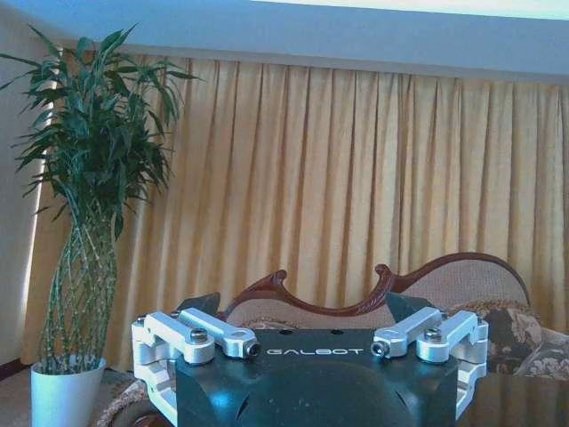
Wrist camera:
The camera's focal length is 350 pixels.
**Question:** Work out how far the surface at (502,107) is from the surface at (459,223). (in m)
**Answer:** about 0.93 m

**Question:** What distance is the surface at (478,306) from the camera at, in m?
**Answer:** about 1.64 m

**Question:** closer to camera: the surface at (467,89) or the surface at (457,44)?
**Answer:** the surface at (457,44)

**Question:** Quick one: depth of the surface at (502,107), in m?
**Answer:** about 2.55 m

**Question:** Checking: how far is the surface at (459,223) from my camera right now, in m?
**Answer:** about 2.48 m

